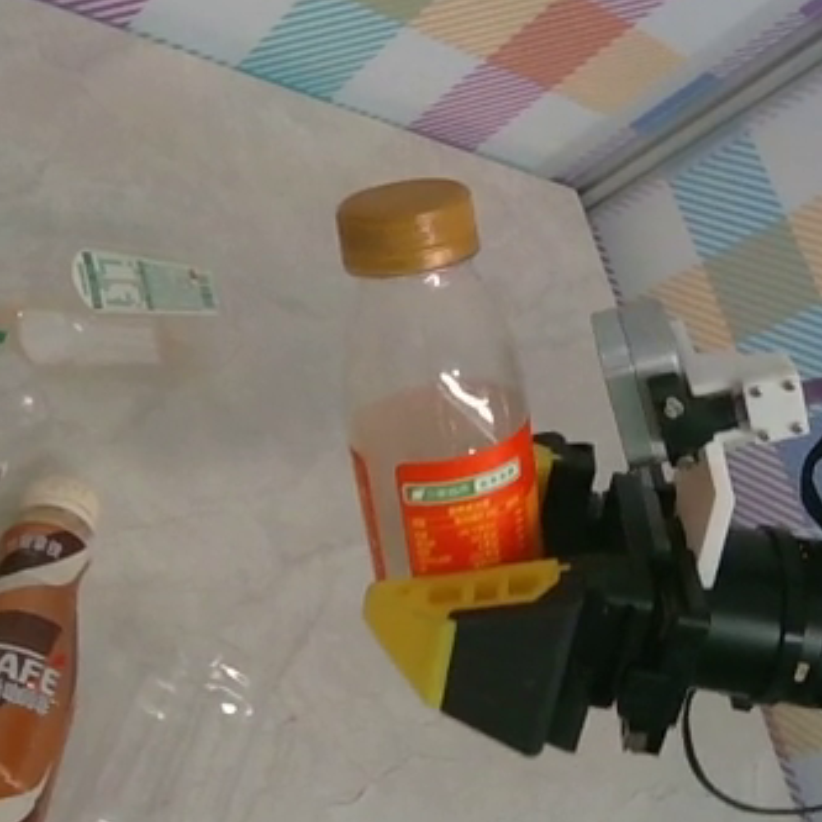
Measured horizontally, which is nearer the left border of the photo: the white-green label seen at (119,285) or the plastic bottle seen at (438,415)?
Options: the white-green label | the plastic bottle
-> the white-green label
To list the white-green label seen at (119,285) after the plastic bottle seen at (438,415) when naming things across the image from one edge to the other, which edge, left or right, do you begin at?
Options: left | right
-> right
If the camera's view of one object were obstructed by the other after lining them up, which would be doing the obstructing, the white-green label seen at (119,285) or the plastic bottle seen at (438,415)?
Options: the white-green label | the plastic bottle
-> the plastic bottle
